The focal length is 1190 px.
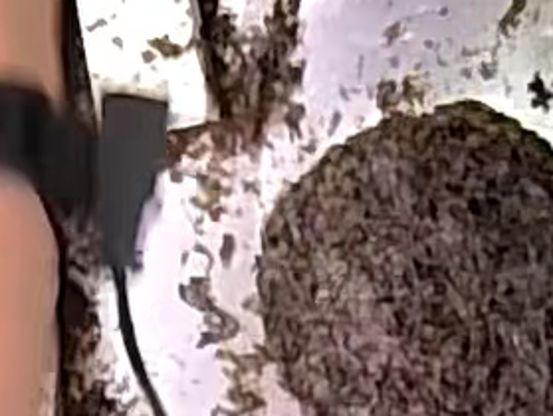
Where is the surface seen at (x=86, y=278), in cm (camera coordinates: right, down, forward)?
(-11.7, 4.4, 74.4)

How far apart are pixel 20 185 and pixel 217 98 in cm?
34.3

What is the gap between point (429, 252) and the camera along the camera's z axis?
673 millimetres

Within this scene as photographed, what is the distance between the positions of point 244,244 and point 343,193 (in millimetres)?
79

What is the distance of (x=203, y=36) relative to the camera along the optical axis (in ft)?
2.435

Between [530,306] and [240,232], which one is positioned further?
[240,232]

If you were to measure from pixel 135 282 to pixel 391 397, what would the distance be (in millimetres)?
174

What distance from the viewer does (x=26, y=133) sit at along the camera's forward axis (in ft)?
1.321

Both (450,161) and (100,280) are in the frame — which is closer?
(450,161)

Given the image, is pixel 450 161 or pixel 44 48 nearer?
pixel 44 48

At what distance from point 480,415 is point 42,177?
34.3cm

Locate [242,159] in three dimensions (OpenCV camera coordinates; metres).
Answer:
(-0.020, -0.030, 0.732)

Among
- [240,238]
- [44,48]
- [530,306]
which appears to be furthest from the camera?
[240,238]

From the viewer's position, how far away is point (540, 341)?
2.150 ft

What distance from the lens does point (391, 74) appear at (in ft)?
2.358

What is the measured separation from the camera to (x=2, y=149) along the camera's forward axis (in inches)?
15.72

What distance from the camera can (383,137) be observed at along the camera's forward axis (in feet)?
2.245

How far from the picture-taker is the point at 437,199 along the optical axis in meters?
0.673

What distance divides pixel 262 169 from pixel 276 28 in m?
0.087

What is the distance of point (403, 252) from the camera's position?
67.6 centimetres

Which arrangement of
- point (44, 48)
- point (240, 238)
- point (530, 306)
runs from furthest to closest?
point (240, 238)
point (530, 306)
point (44, 48)

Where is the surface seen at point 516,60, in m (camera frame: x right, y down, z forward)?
(0.143, -0.088, 0.702)

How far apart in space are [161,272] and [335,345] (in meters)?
0.123
